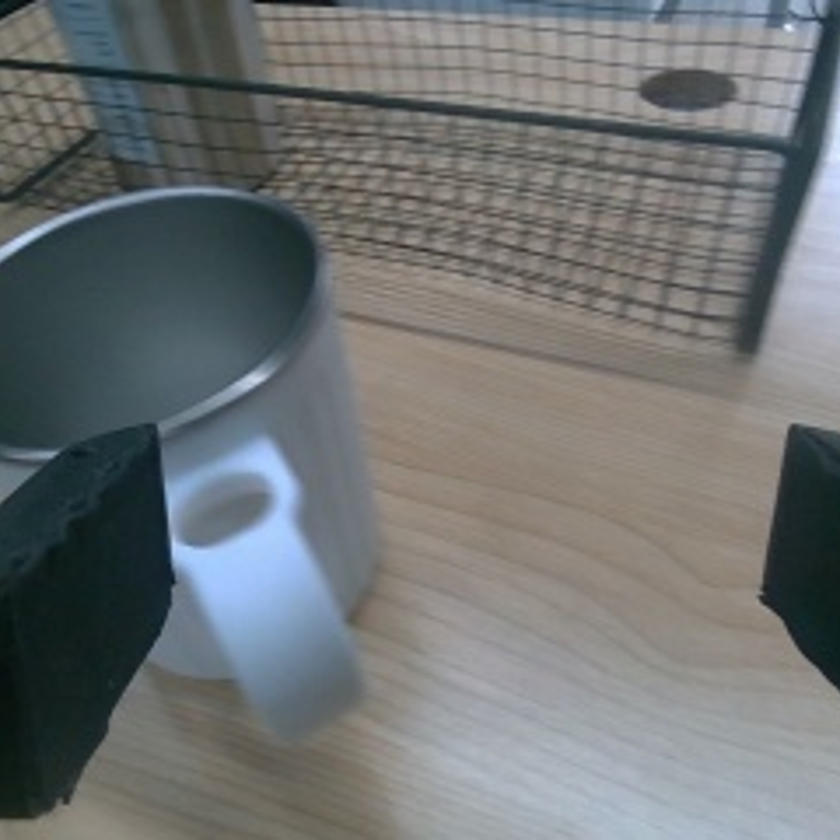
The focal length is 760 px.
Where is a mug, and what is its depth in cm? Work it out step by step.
Position in the image: (148, 313)
Opposite edges: (36, 233), (365, 587)
Size in the image = √((365 − 36)² + (587 − 233)²) = 483 px
Physical size ≈ 12.1 cm
Depth = focal length × physical size / size in the image = 760 × 12.1 / 483 = 19.0 cm
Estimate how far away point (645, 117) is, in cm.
38.7
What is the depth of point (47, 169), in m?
0.412
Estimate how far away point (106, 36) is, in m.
0.309
